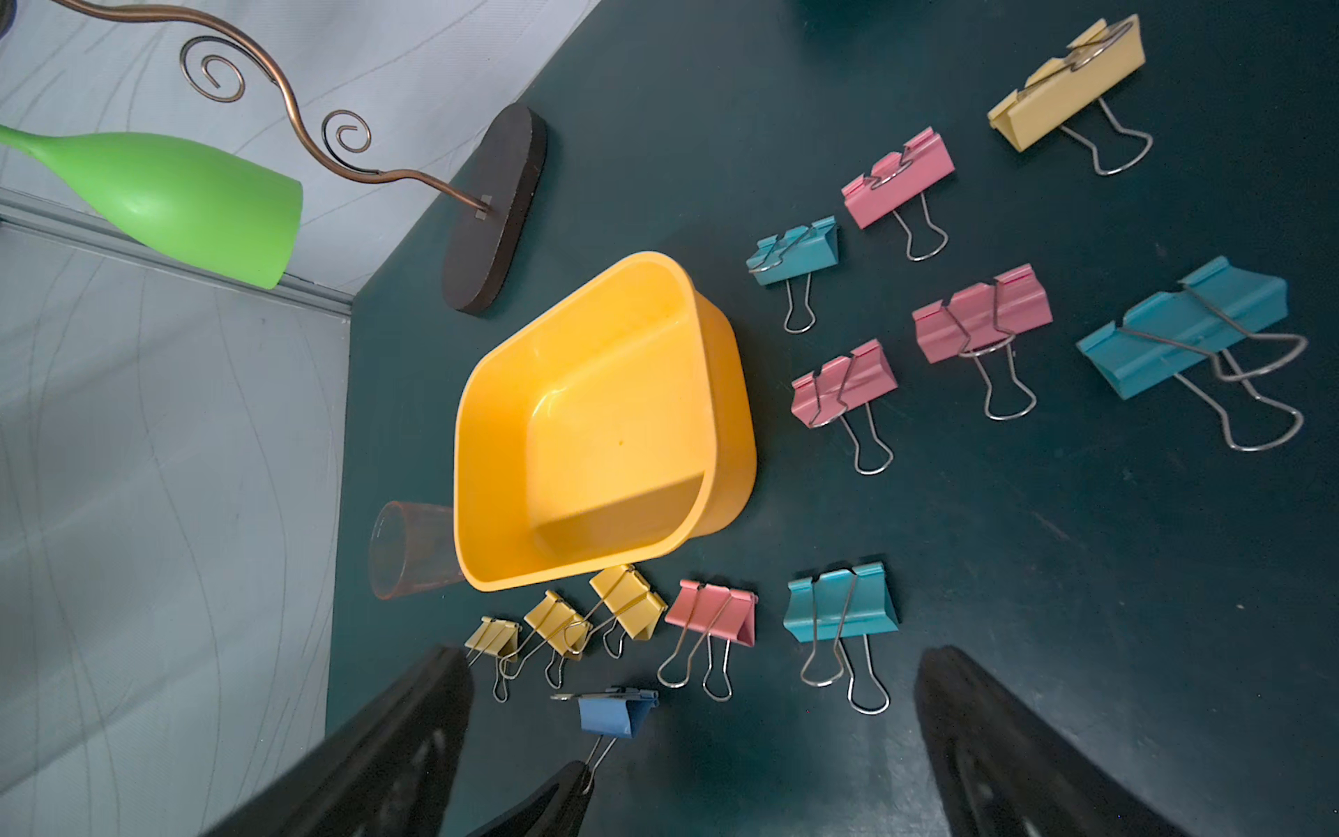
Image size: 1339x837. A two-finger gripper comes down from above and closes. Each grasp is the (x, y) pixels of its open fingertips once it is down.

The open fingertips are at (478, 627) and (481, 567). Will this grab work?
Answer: No

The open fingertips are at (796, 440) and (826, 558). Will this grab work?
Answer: No

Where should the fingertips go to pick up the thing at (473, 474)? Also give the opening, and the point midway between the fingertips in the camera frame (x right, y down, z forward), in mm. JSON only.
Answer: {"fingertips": [[591, 525], [603, 617]], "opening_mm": 53, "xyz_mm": [-54, 94, 296]}

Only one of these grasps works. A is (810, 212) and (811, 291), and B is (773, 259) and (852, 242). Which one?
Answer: A

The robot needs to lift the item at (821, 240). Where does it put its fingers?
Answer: [[786, 211], [808, 297]]

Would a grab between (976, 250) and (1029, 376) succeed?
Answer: Yes

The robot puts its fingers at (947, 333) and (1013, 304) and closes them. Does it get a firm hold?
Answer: No

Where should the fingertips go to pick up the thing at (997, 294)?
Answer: [[905, 359], [1066, 275]]

